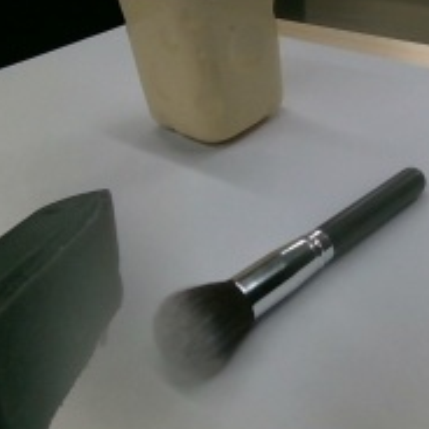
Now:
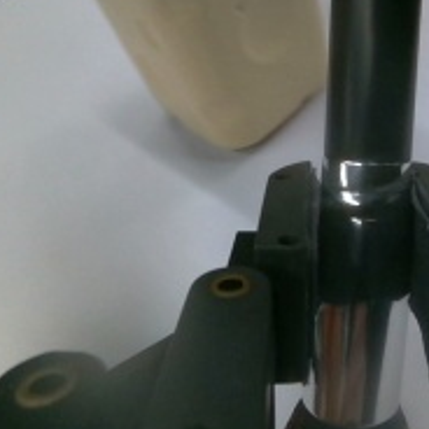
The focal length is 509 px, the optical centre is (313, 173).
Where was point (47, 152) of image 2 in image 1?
[54, 151]
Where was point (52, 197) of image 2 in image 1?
[58, 174]
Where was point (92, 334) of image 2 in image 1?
hidden
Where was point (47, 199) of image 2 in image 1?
[54, 176]
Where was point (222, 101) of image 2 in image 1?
[210, 95]
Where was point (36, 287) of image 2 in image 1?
hidden
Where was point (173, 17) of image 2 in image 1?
[189, 23]
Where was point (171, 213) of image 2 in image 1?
[160, 179]
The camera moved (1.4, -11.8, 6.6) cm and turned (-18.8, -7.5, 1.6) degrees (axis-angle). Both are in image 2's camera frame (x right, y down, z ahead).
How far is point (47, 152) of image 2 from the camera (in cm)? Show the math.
Same point in image 1: (54, 151)
Lens distortion: small
Without the rotation = (54, 151) rotated by (18.8, 7.5, -1.6) degrees = (117, -12)
Shift in y = -12 - 152 = -164 px
Pixels from centre = -12 - 173 = -185 px
Depth = (focal length * move down - pixels from centre * move ahead) / shift = (509 * (-11.8) - (-185) * 6.6) / (-164) = (-6006.2 - (-1221)) / (-164) = -4785.2 / (-164) = 29.2 cm
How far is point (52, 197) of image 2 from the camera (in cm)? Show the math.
Same point in image 1: (58, 174)
Lens distortion: small
Without the rotation = (58, 174) rotated by (18.8, 7.5, -1.6) degrees = (124, 12)
Shift in y = 12 - 197 = -185 px
Pixels from centre = 12 - 173 = -161 px
Depth = (focal length * move down - pixels from centre * move ahead) / shift = (509 * (-11.8) - (-161) * 6.6) / (-185) = (-6006.2 - (-1062.6)) / (-185) = -4943.6 / (-185) = 26.7 cm
